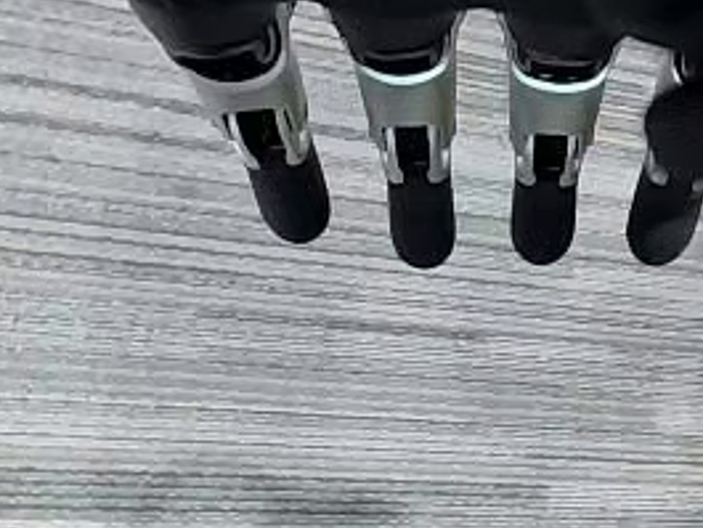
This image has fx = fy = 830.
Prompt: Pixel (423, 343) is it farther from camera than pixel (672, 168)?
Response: Yes

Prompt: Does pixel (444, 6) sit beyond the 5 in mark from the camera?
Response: No

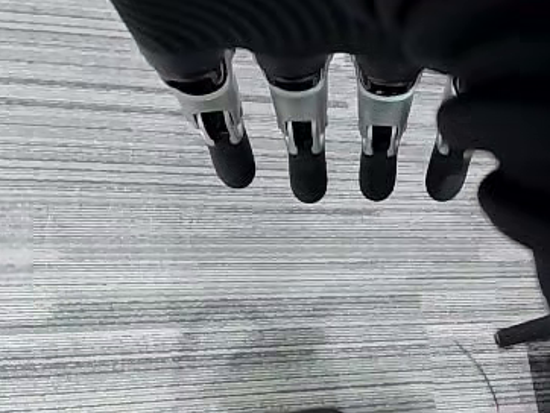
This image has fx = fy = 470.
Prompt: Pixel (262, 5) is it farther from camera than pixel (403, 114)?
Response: No

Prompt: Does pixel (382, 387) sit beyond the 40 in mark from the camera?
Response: No

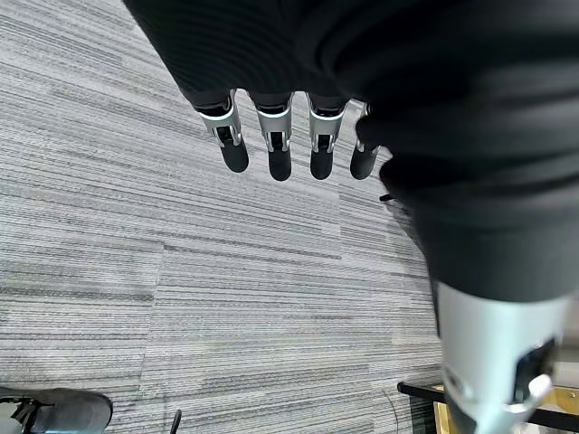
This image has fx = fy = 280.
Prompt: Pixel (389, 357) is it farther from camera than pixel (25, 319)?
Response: Yes

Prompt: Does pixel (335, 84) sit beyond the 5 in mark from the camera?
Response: No

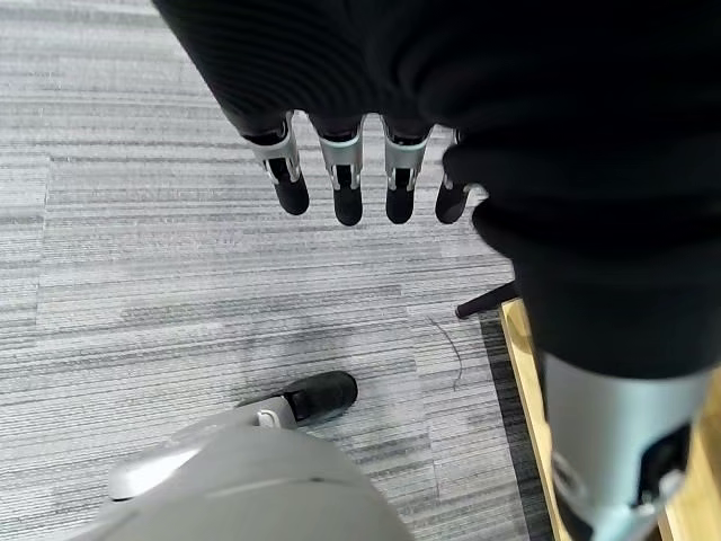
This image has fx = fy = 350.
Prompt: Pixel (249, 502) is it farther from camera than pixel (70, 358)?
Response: No

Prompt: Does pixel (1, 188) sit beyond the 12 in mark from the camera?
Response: Yes

